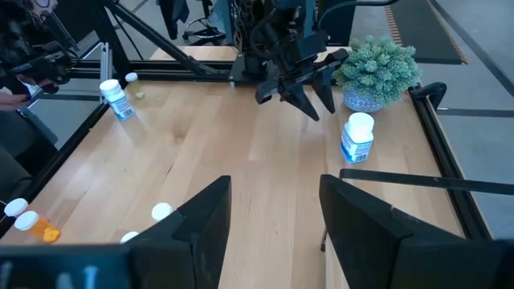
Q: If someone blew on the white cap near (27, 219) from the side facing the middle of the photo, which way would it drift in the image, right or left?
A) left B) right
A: A
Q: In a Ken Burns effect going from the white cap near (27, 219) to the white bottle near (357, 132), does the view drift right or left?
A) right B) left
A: A
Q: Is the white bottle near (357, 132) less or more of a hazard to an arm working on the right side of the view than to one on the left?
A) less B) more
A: B
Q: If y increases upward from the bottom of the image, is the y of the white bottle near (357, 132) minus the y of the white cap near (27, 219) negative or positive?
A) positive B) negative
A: A
